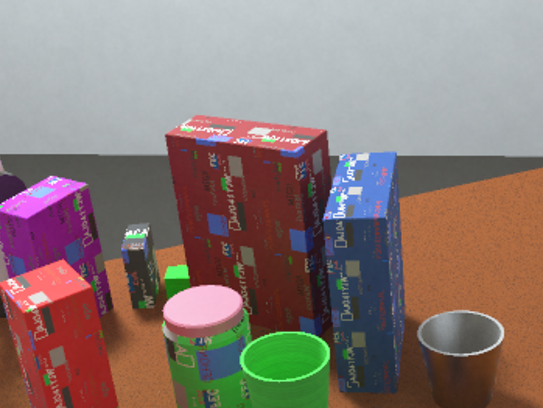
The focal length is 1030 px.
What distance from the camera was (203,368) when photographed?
1001 millimetres

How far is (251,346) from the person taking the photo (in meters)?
0.958

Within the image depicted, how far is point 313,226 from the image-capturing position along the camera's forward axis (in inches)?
43.89

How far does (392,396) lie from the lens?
3.461 ft

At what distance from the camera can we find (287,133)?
1.111 m

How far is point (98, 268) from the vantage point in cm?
123.9

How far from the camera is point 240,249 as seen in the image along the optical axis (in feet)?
3.821

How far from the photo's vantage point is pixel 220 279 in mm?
1203

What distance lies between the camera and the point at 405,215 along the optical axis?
1.415 m
